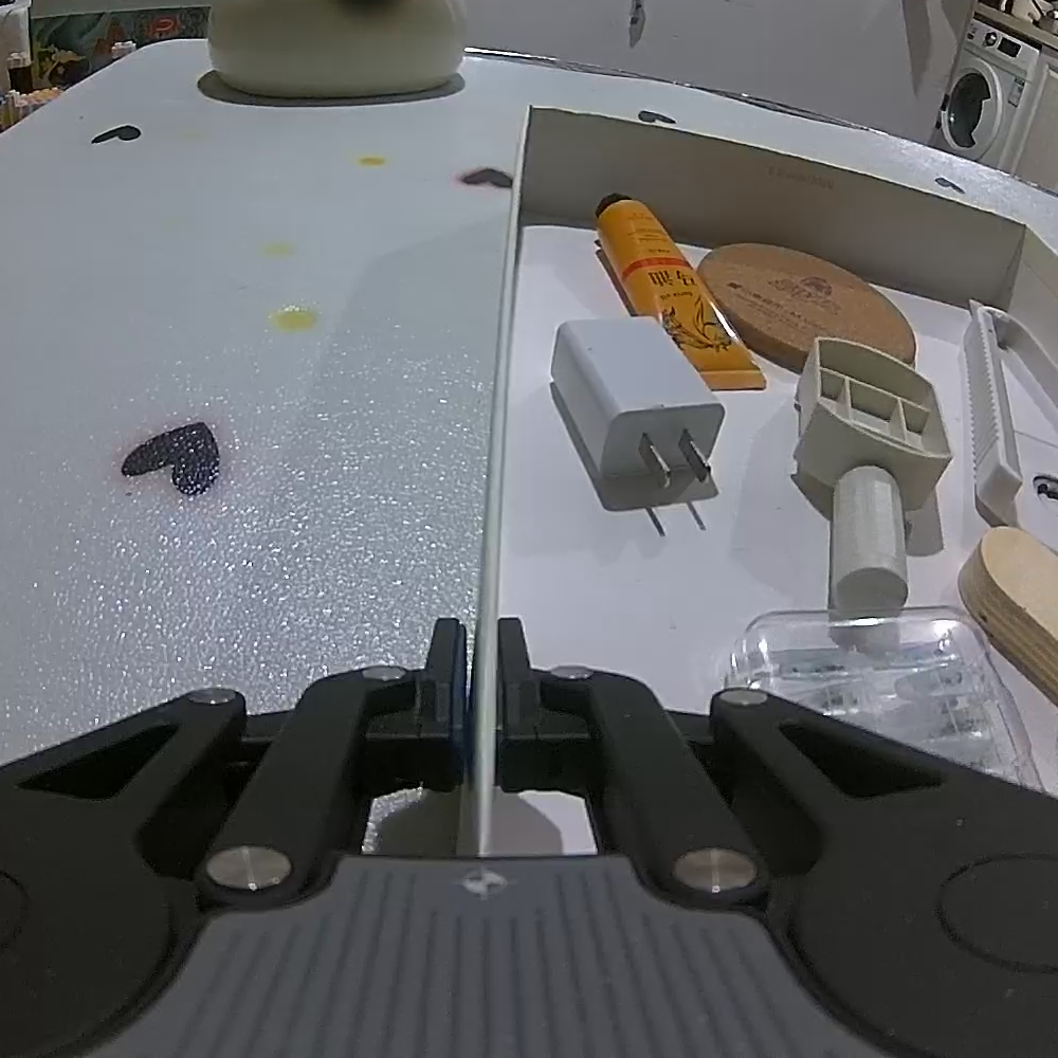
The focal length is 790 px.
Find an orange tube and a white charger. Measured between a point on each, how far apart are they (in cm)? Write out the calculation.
Orange tube: at (662, 287), depth ≈ 27.8 cm
White charger: at (639, 411), depth ≈ 20.5 cm
Gap in the image plane ≈ 5.5 cm
Depth gap = 27.8 − 20.5 = 7.3 cm
Distance = √(gap in the image plane² + depth gap²) = √(5.5² + 7.3²) = 9.1 cm
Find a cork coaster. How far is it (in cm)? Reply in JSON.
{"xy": [780, 296], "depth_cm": 29.5}
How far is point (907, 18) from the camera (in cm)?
104.6
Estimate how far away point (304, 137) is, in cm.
40.3
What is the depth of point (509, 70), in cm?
55.8
